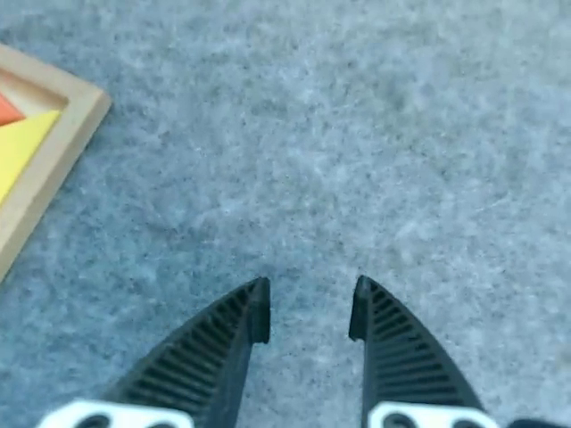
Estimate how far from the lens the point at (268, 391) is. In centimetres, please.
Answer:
13.5 cm.
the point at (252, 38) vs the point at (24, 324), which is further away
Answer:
The point at (252, 38).
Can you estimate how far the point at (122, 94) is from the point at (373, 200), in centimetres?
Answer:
10.6 cm.
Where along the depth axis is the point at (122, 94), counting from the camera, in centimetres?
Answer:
15.9 cm.
